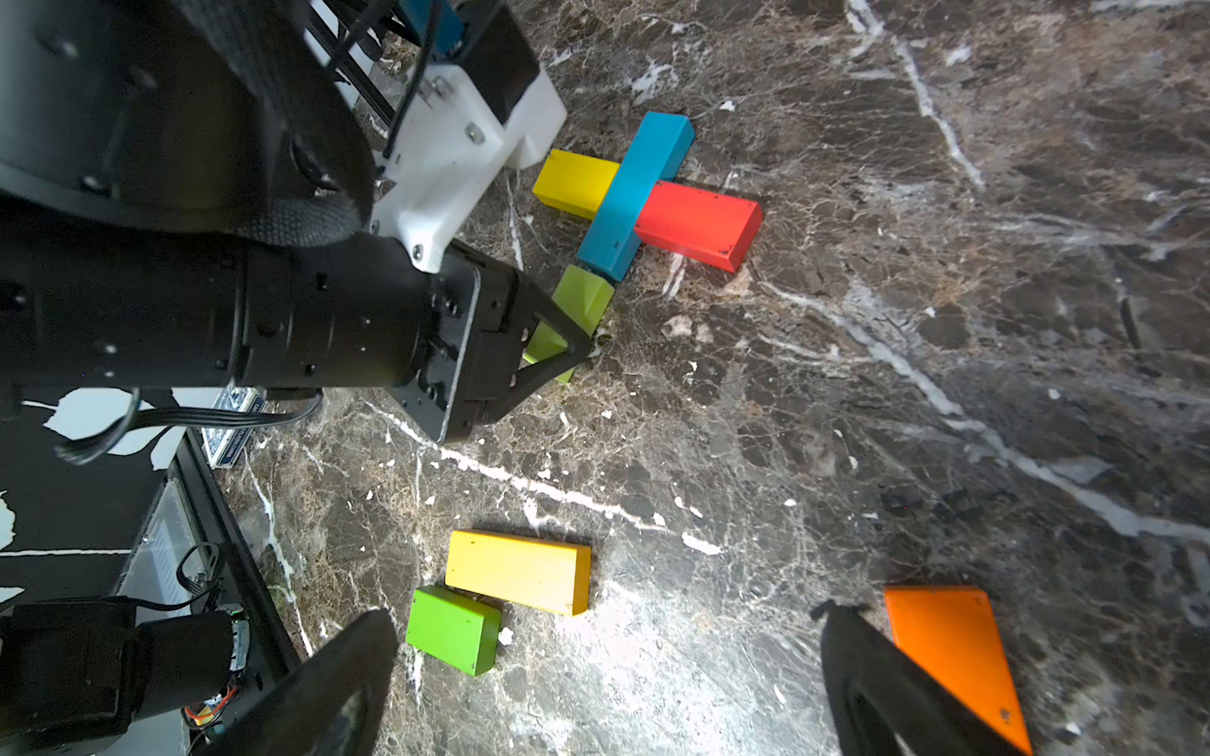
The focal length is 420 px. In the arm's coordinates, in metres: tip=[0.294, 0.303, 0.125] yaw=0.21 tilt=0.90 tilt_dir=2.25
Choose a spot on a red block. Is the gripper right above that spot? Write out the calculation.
Red block: pixel (699, 224)
Spot straight below the gripper: (725, 583)
Error right in the image ≈ 0.005 m (measured parallel to the ground, though from here the point appears left of the landing spot)
Error up in the image ≈ 0.159 m
Image right, in the arm's axes = (cos(yaw), sin(yaw)) = (cos(0.21), sin(0.21)) = (0.978, 0.208)
Image up, in the arm's axes = (-sin(yaw), cos(yaw)) = (-0.208, 0.978)
Move = error right · image right + error up · image up = 0.005 · (0.978, 0.208) + 0.159 · (-0.208, 0.978) = (-0.028, 0.157) m
Target = tip + move = (0.294, 0.303) + (-0.028, 0.157) = (0.266, 0.460) m
Length of the move = √((-0.028)² + 0.157²) = 0.159 m
Lined up (within 0.02 m)? 0.159 ≥ 0.02, so no
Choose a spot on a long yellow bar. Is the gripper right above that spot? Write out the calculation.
Long yellow bar: pixel (523, 571)
Spot straight below the gripper: (725, 583)
Error right in the image ≈ -0.102 m
Error up in the image ≈ 0.000 m
Image right, in the arm's axes = (cos(yaw), sin(yaw)) = (cos(0.21), sin(0.21)) = (0.978, 0.208)
Image up, in the arm's axes = (-sin(yaw), cos(yaw)) = (-0.208, 0.978)
Move = error right · image right + error up · image up = -0.102 · (0.978, 0.208) + 0.000 · (-0.208, 0.978) = (-0.100, -0.021) m
Target = tip + move = (0.294, 0.303) + (-0.100, -0.021) = (0.194, 0.282) m
Length of the move = √((-0.100)² + (-0.021)²) = 0.102 m
Lined up (within 0.02 m)? 0.102 ≥ 0.02, so no
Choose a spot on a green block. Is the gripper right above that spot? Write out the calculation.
Green block: pixel (451, 623)
Spot straight below the gripper: (725, 583)
Error right in the image ≈ -0.154 m
Error up in the image ≈ -0.027 m
Image right, in the arm's axes = (cos(yaw), sin(yaw)) = (cos(0.21), sin(0.21)) = (0.978, 0.208)
Image up, in the arm's axes = (-sin(yaw), cos(yaw)) = (-0.208, 0.978)
Move = error right · image right + error up · image up = -0.154 · (0.978, 0.208) + (-0.027) · (-0.208, 0.978) = (-0.145, -0.058) m
Target = tip + move = (0.294, 0.303) + (-0.145, -0.058) = (0.149, 0.245) m
Length of the move = √((-0.145)² + (-0.058)²) = 0.156 m
Lined up (within 0.02 m)? 0.156 ≥ 0.02, so no
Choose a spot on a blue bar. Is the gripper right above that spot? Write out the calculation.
Blue bar: pixel (662, 143)
Spot straight below the gripper: (725, 583)
Error right in the image ≈ -0.013 m
Error up in the image ≈ 0.214 m
Image right, in the arm's axes = (cos(yaw), sin(yaw)) = (cos(0.21), sin(0.21)) = (0.978, 0.208)
Image up, in the arm's axes = (-sin(yaw), cos(yaw)) = (-0.208, 0.978)
Move = error right · image right + error up · image up = -0.013 · (0.978, 0.208) + 0.214 · (-0.208, 0.978) = (-0.057, 0.207) m
Target = tip + move = (0.294, 0.303) + (-0.057, 0.207) = (0.237, 0.510) m
Length of the move = √((-0.057)² + 0.207²) = 0.215 m
Lined up (within 0.02 m)? 0.215 ≥ 0.02, so no
